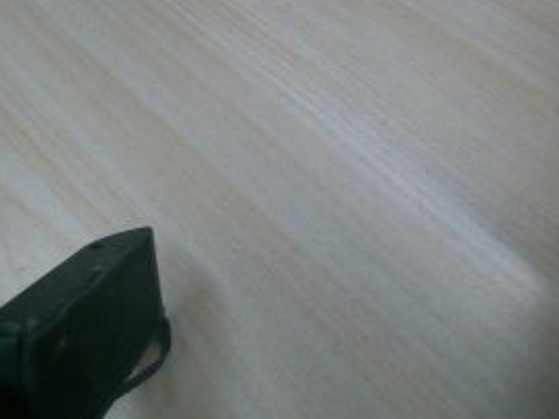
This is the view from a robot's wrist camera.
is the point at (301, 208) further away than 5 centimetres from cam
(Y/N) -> Y
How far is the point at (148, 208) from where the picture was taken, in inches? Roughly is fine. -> 5 inches
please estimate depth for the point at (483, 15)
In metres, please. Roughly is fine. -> 0.13 metres
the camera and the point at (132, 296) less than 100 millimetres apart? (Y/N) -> Y
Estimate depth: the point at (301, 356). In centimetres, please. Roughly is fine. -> 9 centimetres
